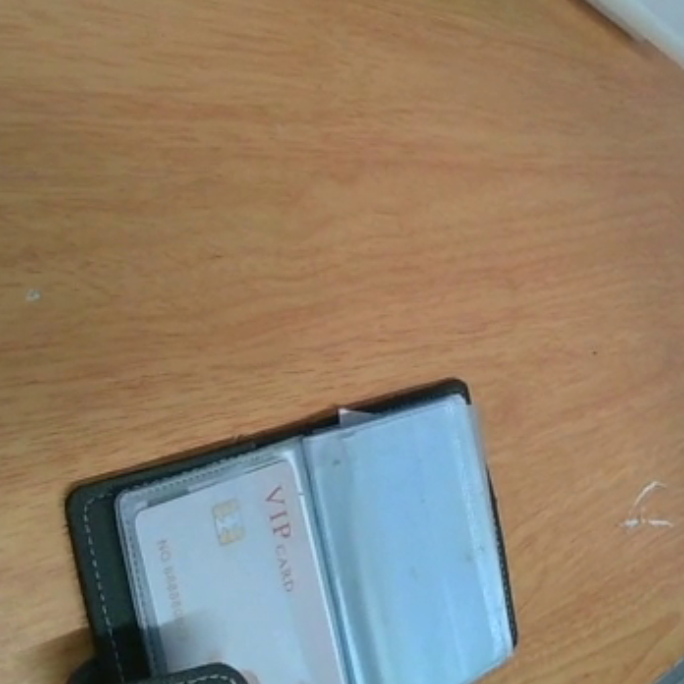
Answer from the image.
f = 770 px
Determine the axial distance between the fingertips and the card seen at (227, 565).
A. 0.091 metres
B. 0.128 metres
A
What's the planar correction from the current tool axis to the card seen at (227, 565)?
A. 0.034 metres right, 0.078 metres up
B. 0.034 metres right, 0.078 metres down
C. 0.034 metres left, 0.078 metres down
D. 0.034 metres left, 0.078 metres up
C
